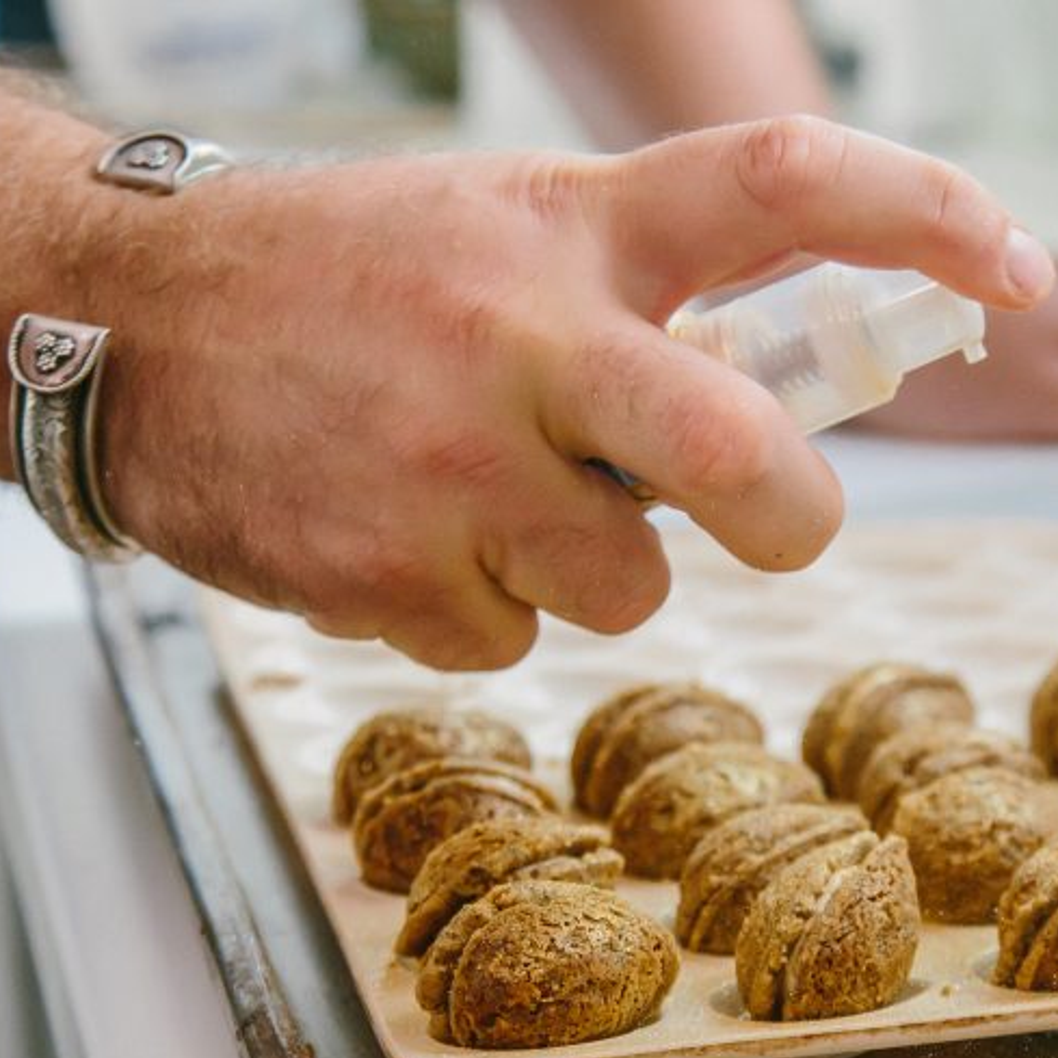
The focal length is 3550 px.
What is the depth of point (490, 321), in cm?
53.2
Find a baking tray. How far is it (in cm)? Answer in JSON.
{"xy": [777, 671], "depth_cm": 71.1}
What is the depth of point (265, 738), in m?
0.648
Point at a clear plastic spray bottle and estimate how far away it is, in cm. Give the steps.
Location: (831, 340)
Edge pixels: (602, 466), (979, 310)
Apparent size = sqrt((979 - 602)^2 + (466 - 310)^2) = 408 px
Actual size: about 6.3 cm
Depth = focal length * actual size / apparent size = 3550 * 6.3 / 408 = 54.8 cm
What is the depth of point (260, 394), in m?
0.547
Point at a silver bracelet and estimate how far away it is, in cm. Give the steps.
Location: (78, 368)
Edge pixels: (53, 533), (148, 130)
Apparent size = sqrt((148 - 53)^2 + (533 - 130)^2) = 414 px
Actual size: about 6.6 cm
Depth = focal length * actual size / apparent size = 3550 * 6.6 / 414 = 56.6 cm
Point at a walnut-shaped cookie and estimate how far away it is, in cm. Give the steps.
Location: (544, 968)
Edge pixels: (414, 985), (678, 950)
Apparent size = sqrt((678 - 414)^2 + (985 - 950)^2) = 266 px
Actual size: about 4.0 cm
Depth = focal length * actual size / apparent size = 3550 * 4.0 / 266 = 53.4 cm
